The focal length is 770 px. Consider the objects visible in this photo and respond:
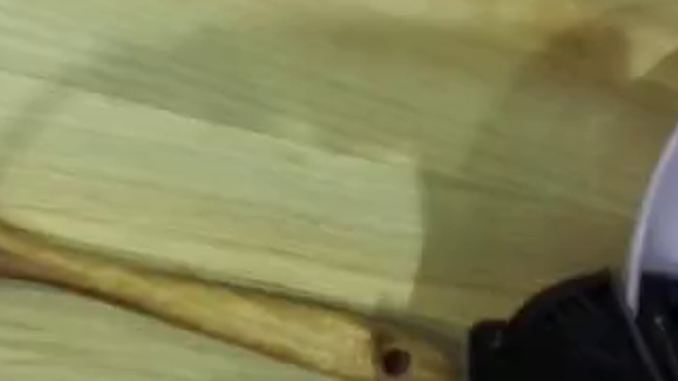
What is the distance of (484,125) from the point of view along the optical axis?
0.250 meters

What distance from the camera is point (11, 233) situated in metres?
0.248

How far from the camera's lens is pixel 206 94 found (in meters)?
0.253

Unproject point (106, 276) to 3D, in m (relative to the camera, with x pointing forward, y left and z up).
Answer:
(0.244, 0.069, -0.026)

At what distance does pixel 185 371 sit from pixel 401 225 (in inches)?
3.29

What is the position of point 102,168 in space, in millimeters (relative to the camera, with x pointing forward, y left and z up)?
(254, 72, 6)

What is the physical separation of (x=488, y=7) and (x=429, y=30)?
0.021m

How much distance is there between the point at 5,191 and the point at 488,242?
15.1 centimetres

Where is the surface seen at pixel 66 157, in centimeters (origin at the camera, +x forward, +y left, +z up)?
(25.5, 8.3, 1.0)

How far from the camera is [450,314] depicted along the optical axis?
0.821ft

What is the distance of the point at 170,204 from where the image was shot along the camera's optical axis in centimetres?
25.4

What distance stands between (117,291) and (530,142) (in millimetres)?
137

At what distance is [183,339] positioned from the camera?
25.3 cm

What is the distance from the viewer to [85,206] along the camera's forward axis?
25.4cm

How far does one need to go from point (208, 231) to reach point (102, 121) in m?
0.046

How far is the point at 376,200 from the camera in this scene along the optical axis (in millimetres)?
251

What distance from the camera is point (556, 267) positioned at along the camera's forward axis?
24.9 cm

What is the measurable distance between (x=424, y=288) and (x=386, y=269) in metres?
0.014
